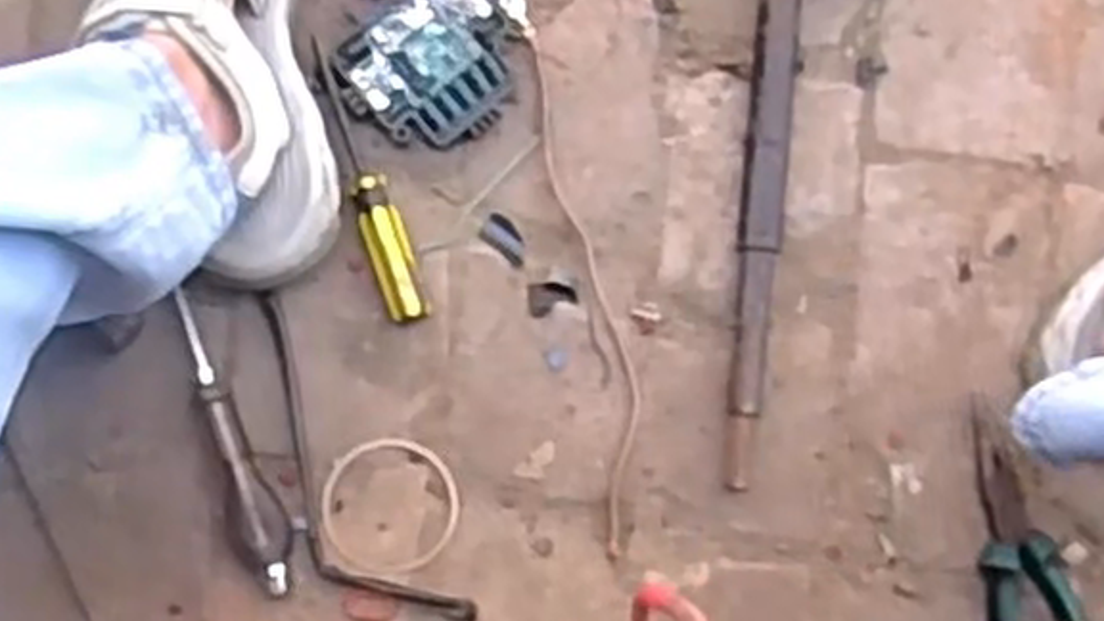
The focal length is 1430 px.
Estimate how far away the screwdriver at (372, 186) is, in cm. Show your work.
Opposite edges: (314, 39), (415, 323)
True size parallel to the image plane ≈ 16.6 cm
Size in the image = √((415 − 314)² + (323 − 39)²) = 301 px
Distance = focal length × true size / size in the image = 1430 × 16.6 / 301 = 78.9 cm
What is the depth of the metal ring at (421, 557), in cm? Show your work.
Opposite edges: (317, 507), (463, 507)
True size parallel to the image plane ≈ 8.0 cm
Size in the image = 463 − 317 = 146 px
Distance = focal length × true size / size in the image = 1430 × 8.0 / 146 = 78.4 cm
